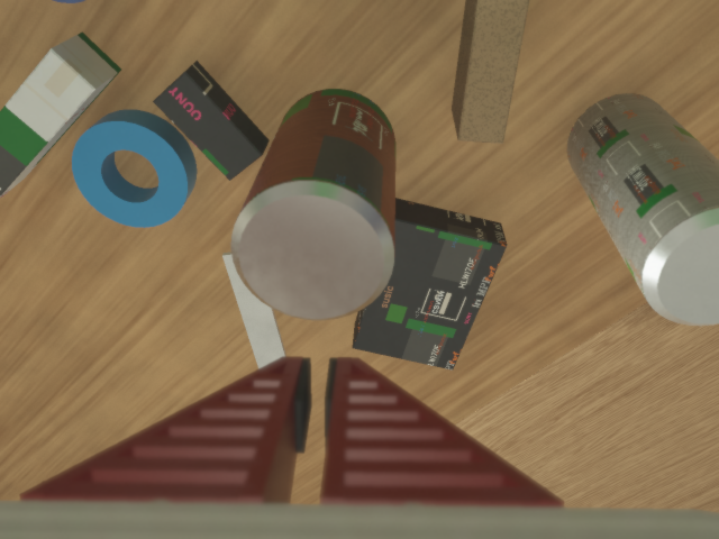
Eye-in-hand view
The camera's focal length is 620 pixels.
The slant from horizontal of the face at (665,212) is 90 deg.
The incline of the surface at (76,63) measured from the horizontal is 89 deg.
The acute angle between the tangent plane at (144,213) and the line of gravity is 90 deg.
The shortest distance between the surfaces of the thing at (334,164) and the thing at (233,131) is 0.2 in.
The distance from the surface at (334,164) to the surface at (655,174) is 5.1 in.
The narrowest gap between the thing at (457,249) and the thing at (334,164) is 0.5 in.
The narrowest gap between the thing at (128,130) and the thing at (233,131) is 0.5 in.
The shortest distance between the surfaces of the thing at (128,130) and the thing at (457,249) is 4.5 in.
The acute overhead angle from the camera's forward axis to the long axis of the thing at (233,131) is 44 deg.
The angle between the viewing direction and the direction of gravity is 33 deg.
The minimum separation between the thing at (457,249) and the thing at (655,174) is 2.0 in.
